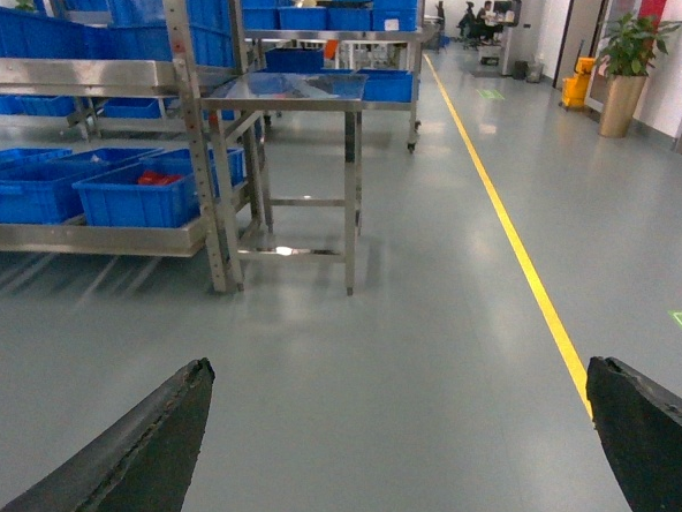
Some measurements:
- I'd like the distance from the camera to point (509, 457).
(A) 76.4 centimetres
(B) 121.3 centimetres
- (B)
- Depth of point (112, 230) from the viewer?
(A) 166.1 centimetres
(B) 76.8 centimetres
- (A)
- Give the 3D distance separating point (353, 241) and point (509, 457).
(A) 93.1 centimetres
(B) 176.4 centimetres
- (A)
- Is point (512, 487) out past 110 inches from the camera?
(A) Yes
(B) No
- (B)
